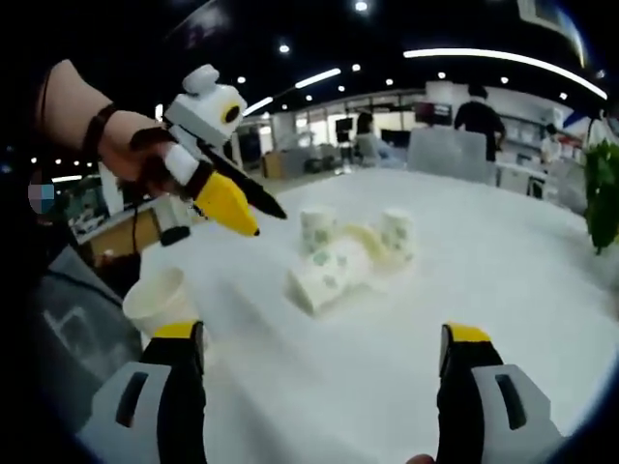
**Question:** How far away from the viewer does the spot at (175,277) sit, in centimetres?
**Answer:** 15.2 cm.

**Question:** How far does the camera sit from the spot at (162,174), in centimetres?
**Answer:** 16.7 cm.

**Question:** Is the spot at (464,289) further away from the camera than the spot at (439,207)? True or false?
**Answer:** False.

**Question:** How far from the camera would you say the spot at (314,290) is, in centimetres?
**Answer:** 20.7 cm.

**Question:** Calculate the distance from the spot at (439,207) to the spot at (350,101). (Unit: centimetres)
**Answer:** 569.4 cm.

**Question:** How long would a straight line from the spot at (306,339) to the spot at (314,290) be, in centimetres?
**Answer:** 5.3 cm.

**Question:** Which object lies further away from the lens, the spot at (306,339) or the spot at (350,101)?
**Answer:** The spot at (350,101).

**Question:** How far is the spot at (175,277) from the spot at (162,174), in centimetres?
**Answer:** 11.2 cm.

